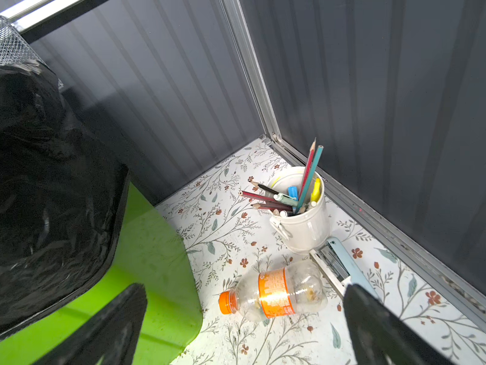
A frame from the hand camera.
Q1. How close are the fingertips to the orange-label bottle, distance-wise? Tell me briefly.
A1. approx 220 mm

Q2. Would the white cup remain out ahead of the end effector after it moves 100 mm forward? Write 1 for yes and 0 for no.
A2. 1

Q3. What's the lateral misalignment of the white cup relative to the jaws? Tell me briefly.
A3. About 90 mm right, I think.

